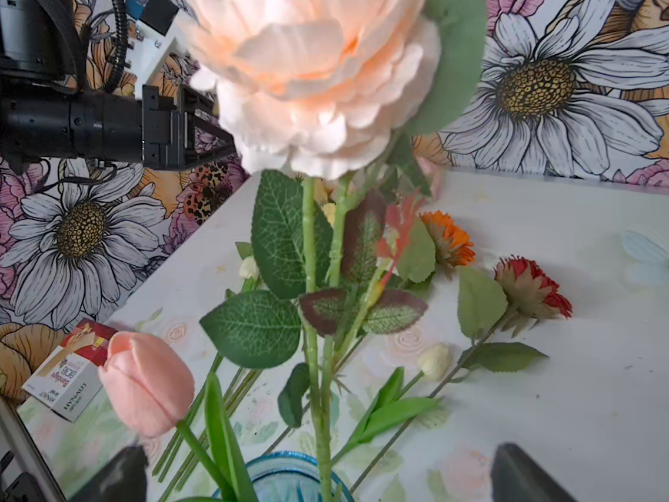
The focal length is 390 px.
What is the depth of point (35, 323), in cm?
69.2
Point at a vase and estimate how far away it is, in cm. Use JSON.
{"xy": [283, 473], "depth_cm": 22.1}
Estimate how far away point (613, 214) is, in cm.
51.3
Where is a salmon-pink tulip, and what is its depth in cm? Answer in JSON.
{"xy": [146, 375], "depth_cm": 16.7}
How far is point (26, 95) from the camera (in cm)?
32.2
